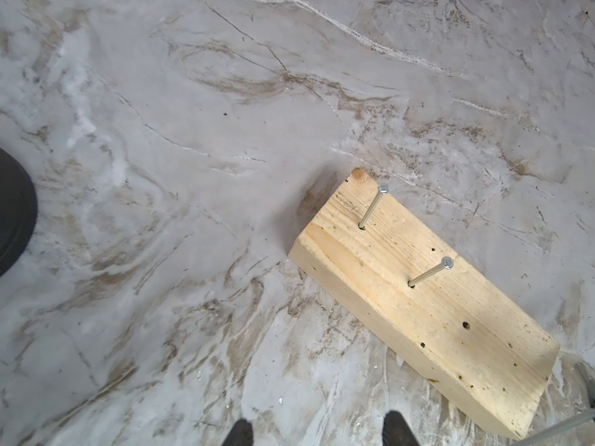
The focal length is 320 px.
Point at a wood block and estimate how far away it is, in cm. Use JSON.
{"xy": [450, 316], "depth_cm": 23.1}
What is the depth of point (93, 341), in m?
0.212
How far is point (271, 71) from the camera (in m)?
0.304
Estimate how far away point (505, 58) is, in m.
0.385
